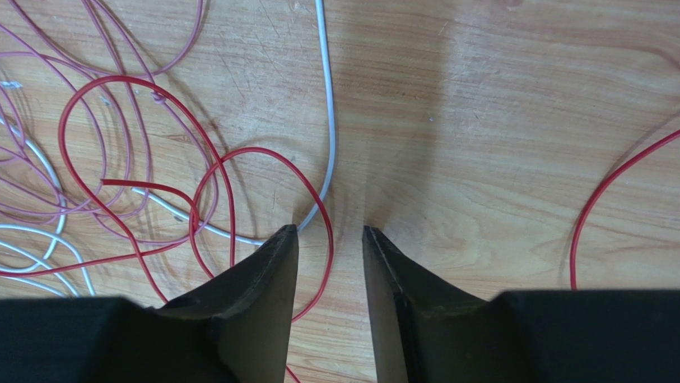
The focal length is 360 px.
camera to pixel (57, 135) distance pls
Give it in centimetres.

14.3 cm

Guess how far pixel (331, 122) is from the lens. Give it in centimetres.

12.8 cm

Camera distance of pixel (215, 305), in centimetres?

6.8 cm

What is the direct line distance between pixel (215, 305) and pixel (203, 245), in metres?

0.104 m

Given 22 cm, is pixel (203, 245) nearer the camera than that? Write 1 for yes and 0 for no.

1

